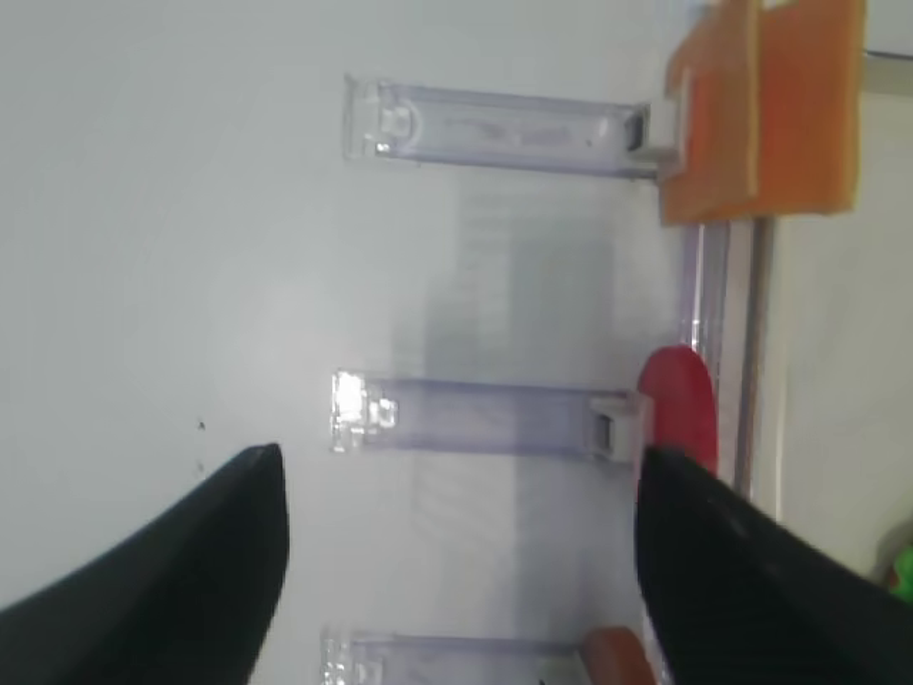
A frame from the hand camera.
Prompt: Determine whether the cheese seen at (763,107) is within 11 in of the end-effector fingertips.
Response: yep

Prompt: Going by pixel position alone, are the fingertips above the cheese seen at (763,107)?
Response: nope

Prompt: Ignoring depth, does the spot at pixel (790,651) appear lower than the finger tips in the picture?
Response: yep

